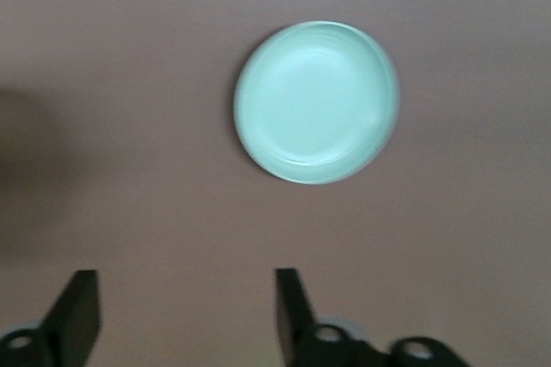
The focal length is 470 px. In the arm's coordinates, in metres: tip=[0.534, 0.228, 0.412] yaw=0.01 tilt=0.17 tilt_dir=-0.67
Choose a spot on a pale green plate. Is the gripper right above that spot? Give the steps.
Pale green plate: at (316, 101)
Going straight down, the gripper lands at: (167, 80)
Offset right in the image ≈ 0.180 m
Offset up in the image ≈ -0.033 m
Image right, in the arm's axes = (cos(yaw), sin(yaw)) = (cos(0.01), sin(0.01)) = (1.000, 0.010)
Image up, in the arm's axes = (-sin(yaw), cos(yaw)) = (-0.010, 1.000)
Move = offset right × image right + offset up × image up = 0.180 × (1.000, 0.010) + (-0.033) × (-0.010, 1.000) = (0.180, -0.031) m
Goal = tip + move = (0.534, 0.228) + (0.180, -0.031) = (0.714, 0.197) m
Distance to move = √(0.180² + (-0.031)²) = 0.183 m
Lined up (within 0.02 m)? 0.183 ≥ 0.02, so no
